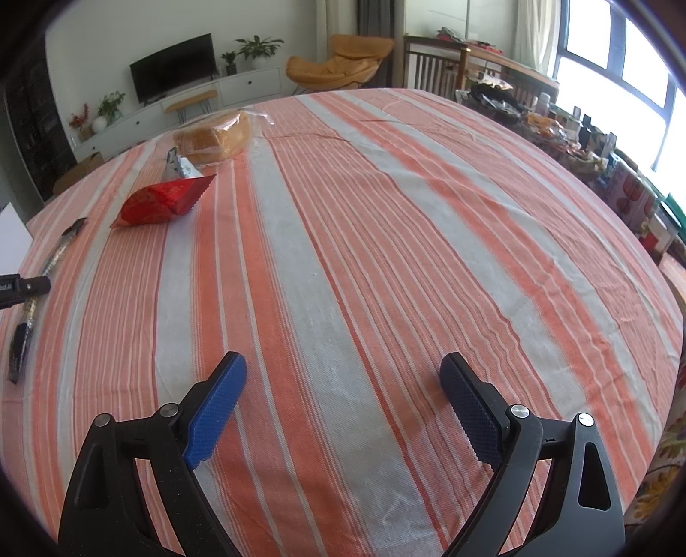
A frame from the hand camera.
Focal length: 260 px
The extra depth of the spot at pixel (x=496, y=102) over the spot at pixel (x=273, y=115) is 182 mm.
Between the spot at pixel (x=293, y=213) and the spot at pixel (x=278, y=290), the object deeper in the scene is the spot at pixel (x=293, y=213).
The range from the camera to the spot at pixel (x=452, y=390) is 95 mm.
From the spot at pixel (x=452, y=390) to the spot at pixel (x=293, y=213) it is 153 mm.
The distance between the lens and the spot at pixel (x=263, y=408) is 105 mm.
Between the spot at pixel (x=278, y=290) and the spot at pixel (x=263, y=408), the distance is 64 mm.
The camera sees the spot at pixel (x=288, y=202) at a depth of 194 mm.
